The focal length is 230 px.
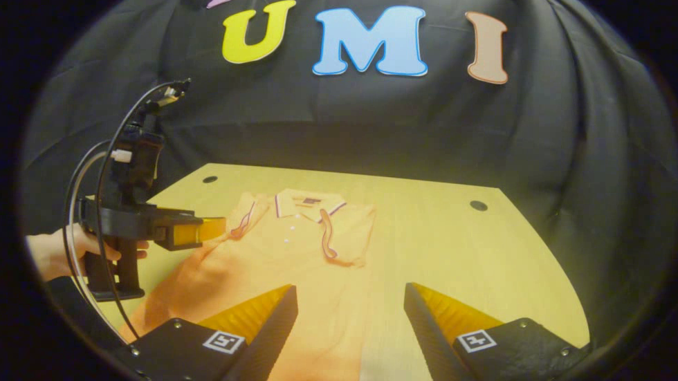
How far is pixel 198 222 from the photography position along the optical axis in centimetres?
24.5

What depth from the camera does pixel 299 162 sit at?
0.751 m

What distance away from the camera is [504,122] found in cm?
53.5

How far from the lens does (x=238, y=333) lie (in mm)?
75

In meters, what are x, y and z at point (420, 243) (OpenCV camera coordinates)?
(0.160, 0.119, 0.401)

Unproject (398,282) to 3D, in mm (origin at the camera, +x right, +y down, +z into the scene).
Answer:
(94, 168, 318)

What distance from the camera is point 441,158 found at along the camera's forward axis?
64.7cm

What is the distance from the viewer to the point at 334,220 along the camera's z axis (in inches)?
18.73

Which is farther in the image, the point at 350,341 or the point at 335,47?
the point at 335,47

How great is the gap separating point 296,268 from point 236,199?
31.7 centimetres

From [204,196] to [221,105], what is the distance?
0.414 metres

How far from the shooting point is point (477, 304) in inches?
9.85

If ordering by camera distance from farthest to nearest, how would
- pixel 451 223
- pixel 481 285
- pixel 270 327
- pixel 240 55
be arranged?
1. pixel 240 55
2. pixel 451 223
3. pixel 481 285
4. pixel 270 327

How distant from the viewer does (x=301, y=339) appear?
22.7cm

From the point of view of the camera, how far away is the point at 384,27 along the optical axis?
1.581ft

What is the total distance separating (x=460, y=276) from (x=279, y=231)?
0.362 m

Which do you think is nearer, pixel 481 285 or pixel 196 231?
pixel 196 231

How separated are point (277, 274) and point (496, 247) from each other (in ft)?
1.423

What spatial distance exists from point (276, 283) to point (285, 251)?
0.270 feet

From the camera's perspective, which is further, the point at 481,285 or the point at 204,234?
the point at 481,285

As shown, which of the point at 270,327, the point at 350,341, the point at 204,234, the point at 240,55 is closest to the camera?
the point at 270,327

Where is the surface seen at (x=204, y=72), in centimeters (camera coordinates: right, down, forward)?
(-55.5, -53.8, 64.8)

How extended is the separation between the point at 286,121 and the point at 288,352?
27.61 inches
